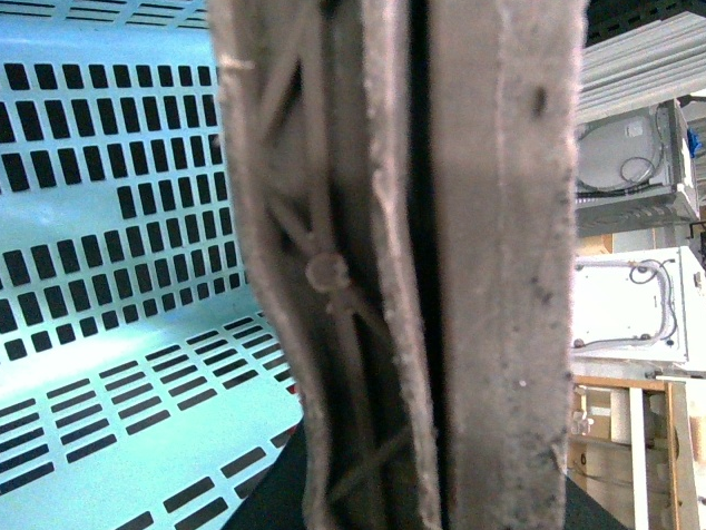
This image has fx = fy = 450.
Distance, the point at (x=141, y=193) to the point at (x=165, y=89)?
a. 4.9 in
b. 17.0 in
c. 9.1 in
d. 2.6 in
d

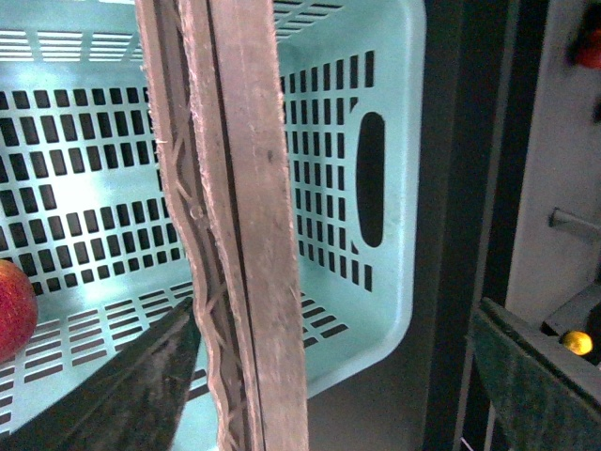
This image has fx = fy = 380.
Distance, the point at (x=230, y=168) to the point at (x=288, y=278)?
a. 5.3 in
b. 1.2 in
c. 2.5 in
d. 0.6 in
b

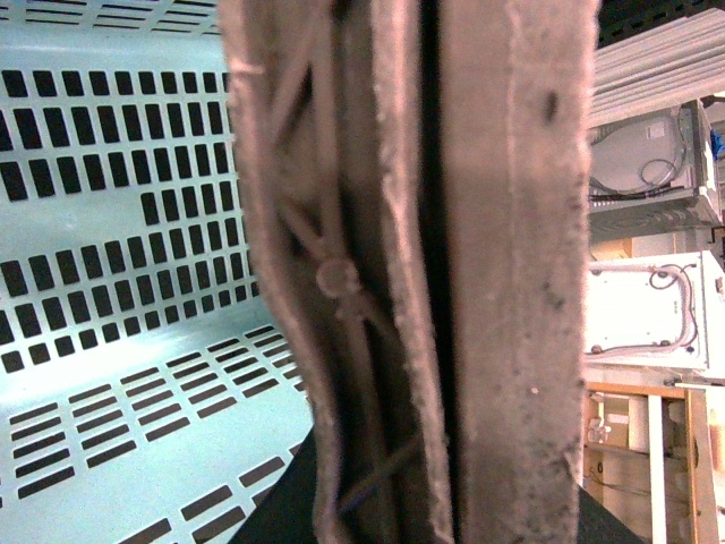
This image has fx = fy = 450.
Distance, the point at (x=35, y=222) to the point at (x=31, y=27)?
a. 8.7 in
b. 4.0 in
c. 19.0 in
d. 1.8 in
b

